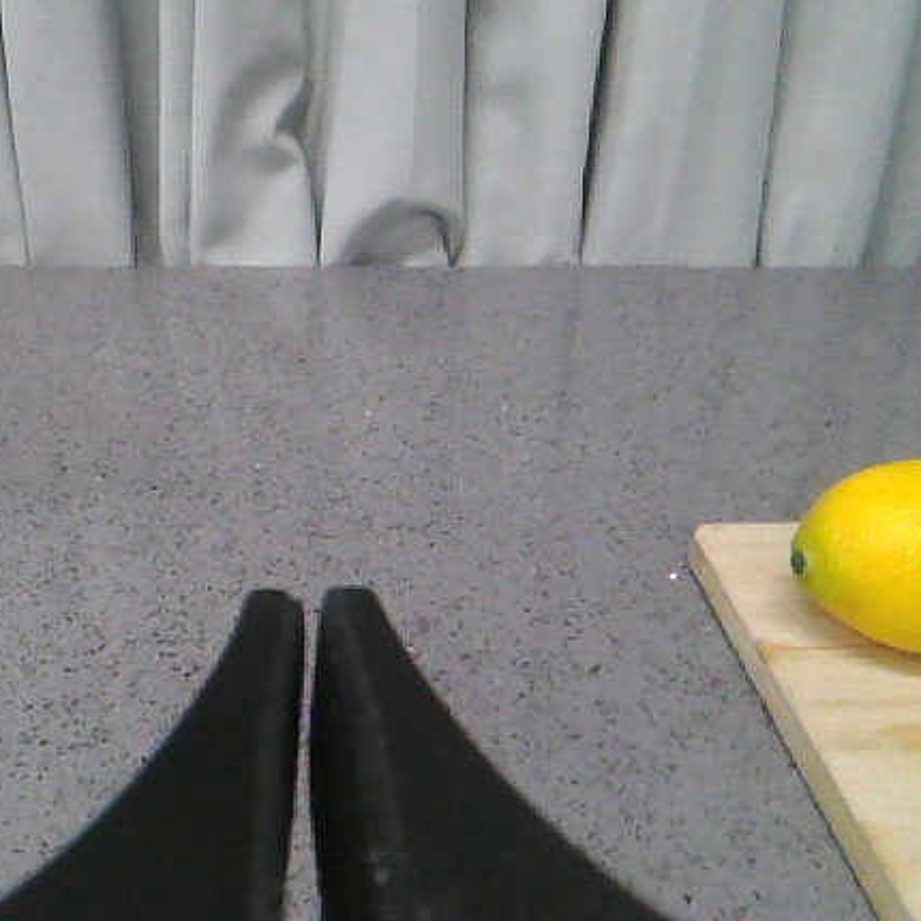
[request] Measured only along the gripper's pointing direction, how far away from the fingertips is the lemon at 894,551? Tell me briefly.
[reply] Roughly 20.1 cm ahead of the tips.
[request] I need to line up with the lemon at 894,551. How far sideways? Tell me briefly.
[reply] Maybe 19.1 cm to the right.
